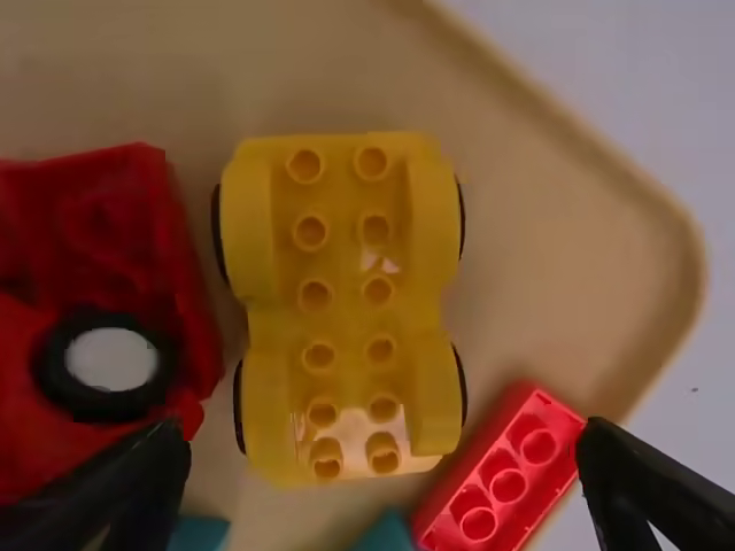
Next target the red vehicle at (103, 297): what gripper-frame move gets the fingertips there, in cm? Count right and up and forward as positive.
[-6.8, +2.0, +2.7]
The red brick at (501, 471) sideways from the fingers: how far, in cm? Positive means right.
+4.0
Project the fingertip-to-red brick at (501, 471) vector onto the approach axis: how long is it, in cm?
3.2
